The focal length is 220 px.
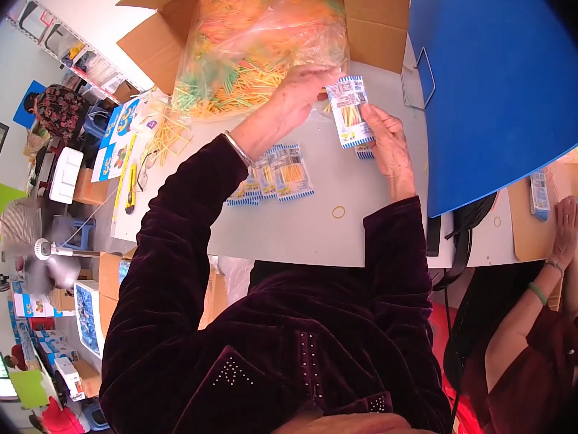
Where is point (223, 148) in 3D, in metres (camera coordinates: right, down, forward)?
(-0.079, -0.084, 0.253)

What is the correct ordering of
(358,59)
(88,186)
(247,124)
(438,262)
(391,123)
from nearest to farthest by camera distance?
(247,124) < (391,123) < (438,262) < (358,59) < (88,186)

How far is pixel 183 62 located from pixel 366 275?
0.604 metres

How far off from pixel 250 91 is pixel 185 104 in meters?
0.161

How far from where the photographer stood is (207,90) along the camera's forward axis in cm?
42.3

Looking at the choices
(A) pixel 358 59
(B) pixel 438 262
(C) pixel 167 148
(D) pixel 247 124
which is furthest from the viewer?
(C) pixel 167 148

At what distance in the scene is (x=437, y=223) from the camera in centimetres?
32.6

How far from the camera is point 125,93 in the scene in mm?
1400

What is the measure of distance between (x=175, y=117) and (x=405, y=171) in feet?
1.815

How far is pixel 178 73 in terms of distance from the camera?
16.43 inches

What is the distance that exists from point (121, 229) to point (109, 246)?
1386 millimetres

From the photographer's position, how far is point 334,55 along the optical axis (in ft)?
1.186

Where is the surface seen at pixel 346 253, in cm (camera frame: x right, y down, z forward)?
(9.7, 6.1, 35.9)

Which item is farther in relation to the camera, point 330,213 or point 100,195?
point 100,195

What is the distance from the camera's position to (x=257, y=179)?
0.399 m

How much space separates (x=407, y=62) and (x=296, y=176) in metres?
0.412

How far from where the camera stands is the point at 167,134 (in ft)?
1.636

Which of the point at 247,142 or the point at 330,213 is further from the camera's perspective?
the point at 330,213

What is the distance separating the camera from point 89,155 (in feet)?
5.416

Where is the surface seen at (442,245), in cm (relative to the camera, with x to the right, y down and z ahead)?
(27.2, 5.1, 32.2)

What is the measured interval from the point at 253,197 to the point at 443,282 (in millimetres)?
425

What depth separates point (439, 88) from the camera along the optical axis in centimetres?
30.1
